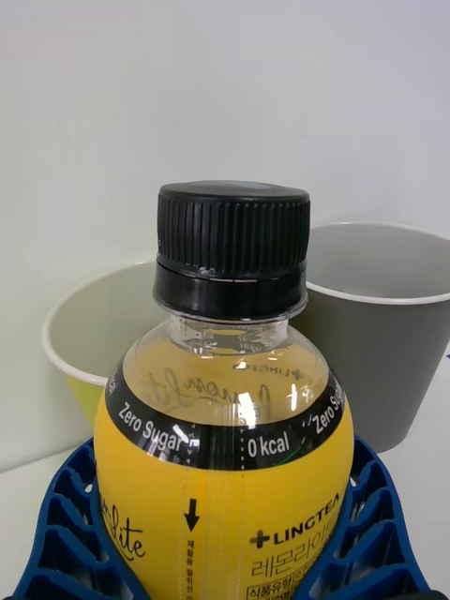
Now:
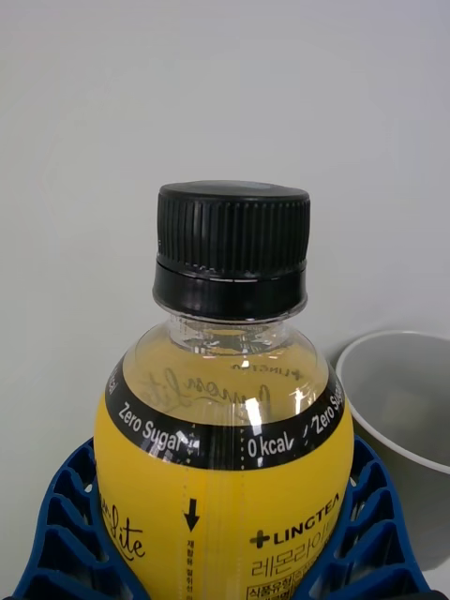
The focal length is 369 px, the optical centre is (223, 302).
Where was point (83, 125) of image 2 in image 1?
out of view
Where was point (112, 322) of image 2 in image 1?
[39, 161]
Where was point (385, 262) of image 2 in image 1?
[324, 137]
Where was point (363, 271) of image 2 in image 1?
[300, 144]
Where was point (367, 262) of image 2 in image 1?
[303, 134]
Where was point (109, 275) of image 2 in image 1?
[32, 109]
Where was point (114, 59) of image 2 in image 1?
out of view
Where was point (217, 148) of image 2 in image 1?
out of view
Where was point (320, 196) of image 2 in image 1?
[243, 52]
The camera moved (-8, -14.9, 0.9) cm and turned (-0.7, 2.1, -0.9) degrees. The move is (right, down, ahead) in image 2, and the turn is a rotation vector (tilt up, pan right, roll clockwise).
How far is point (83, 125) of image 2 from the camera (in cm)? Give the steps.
Same point in image 1: out of view, so can't triangulate
Depth by eye ≈ 24.6 cm
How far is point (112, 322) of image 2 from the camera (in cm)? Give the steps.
Same point in image 1: (39, 161)
Lens distortion: small
With the camera's turn undone = (39, 161) rotated by (0.7, -2.1, 0.9) degrees = (23, 150)
Shift in y = 150 − 322 = -172 px
Pixels from centre = 150 − 302 = -152 px
Depth = (focal length × move down − pixels from centre × move ahead) ÷ shift = (369 × (-14.9) − (-152) × 0.9) ÷ (-172) = (-5498.1 − (-136.8)) ÷ (-172) = -5361.3 ÷ (-172) = 31.2 cm
